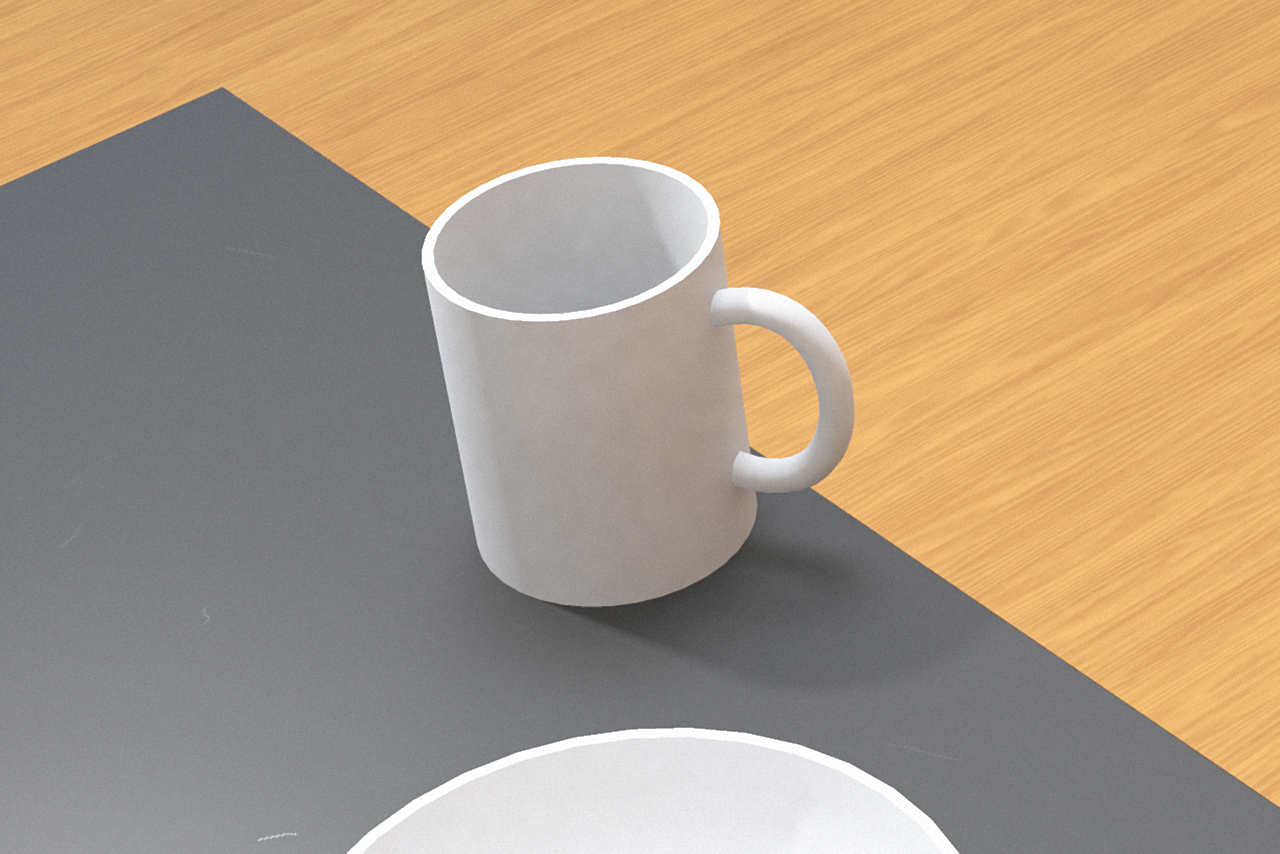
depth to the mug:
894 millimeters
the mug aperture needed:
109 millimeters
